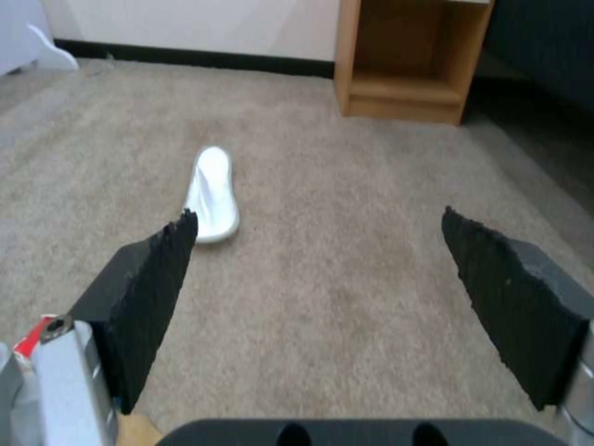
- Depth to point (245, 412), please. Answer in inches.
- 14.8 in.
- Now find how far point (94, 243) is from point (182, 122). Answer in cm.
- 42.7 cm.
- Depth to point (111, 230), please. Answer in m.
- 0.573 m.
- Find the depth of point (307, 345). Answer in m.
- 0.443 m.
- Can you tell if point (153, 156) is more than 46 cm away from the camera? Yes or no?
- Yes.
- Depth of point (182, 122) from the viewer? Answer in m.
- 0.892 m.
